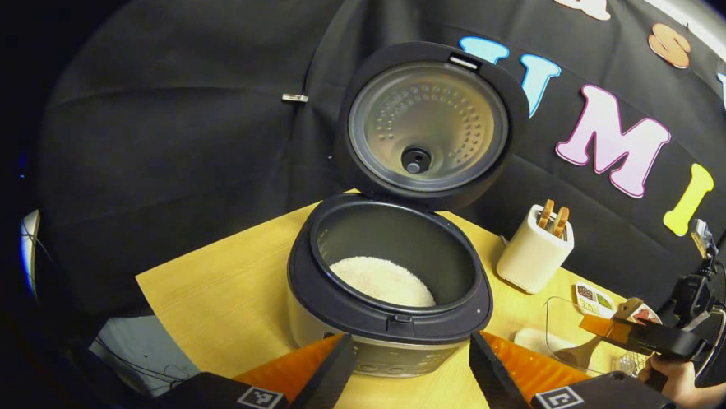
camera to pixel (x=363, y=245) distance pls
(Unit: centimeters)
Close to 39.8 cm.
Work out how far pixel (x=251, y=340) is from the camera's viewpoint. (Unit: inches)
Pixel (x=251, y=340) sits about 11.1 in away.
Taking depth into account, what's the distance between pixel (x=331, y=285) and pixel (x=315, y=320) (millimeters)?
About 40 mm.
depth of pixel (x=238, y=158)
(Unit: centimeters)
I'd estimate 83.6 cm.
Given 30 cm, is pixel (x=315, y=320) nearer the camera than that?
Yes.
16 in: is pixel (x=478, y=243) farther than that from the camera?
Yes.
